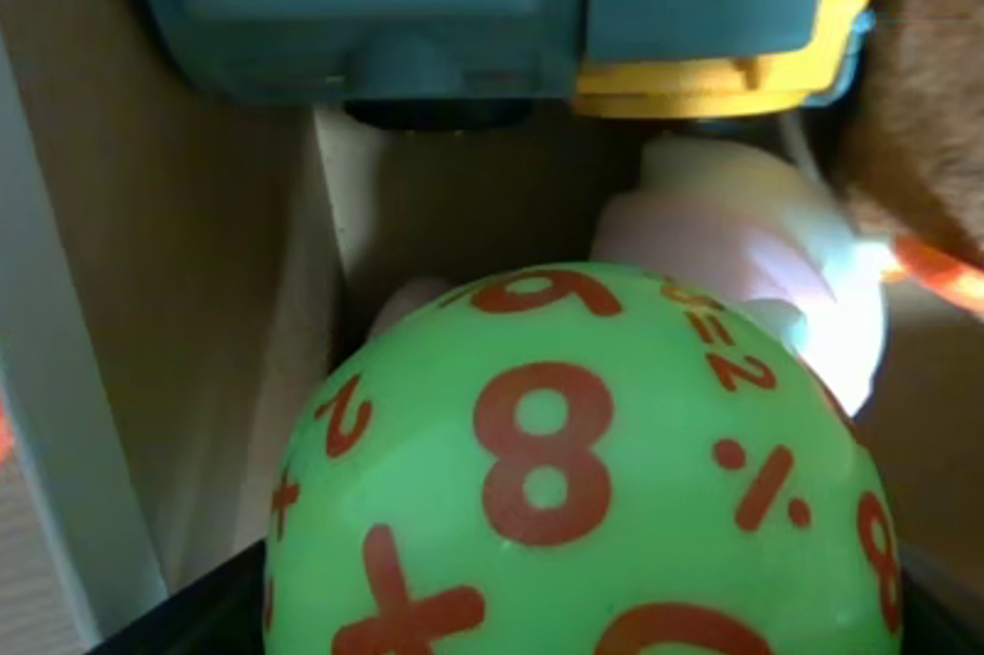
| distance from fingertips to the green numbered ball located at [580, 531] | 36 millimeters |
